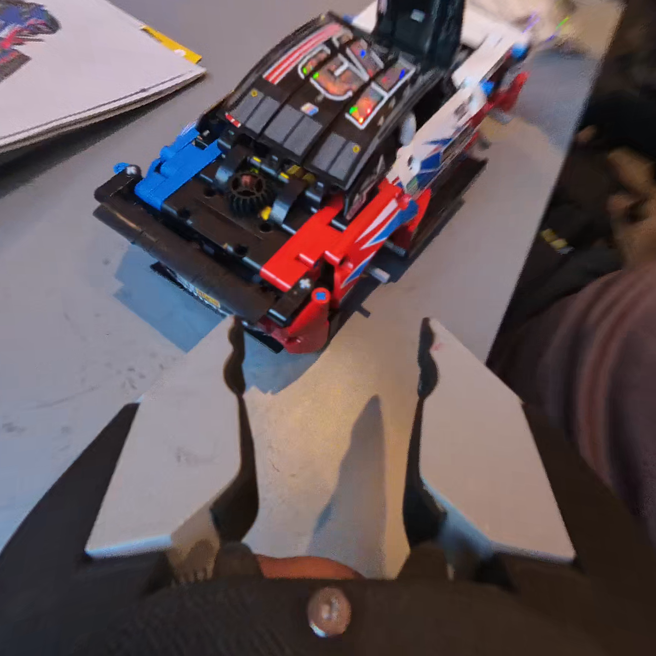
Input: How far away does point (137, 297) sit from the point where this was shot in meters?
Output: Around 0.201 m.
Input: What's the depth to point (112, 43) in meters?
Output: The depth is 0.282 m.
Input: Give the depth of point (217, 427) relative to the camera. Answer in meters.
Output: Estimated at 0.083 m.
Input: So how far is point (217, 427) from point (137, 297) in meters?
Output: It's about 0.146 m.
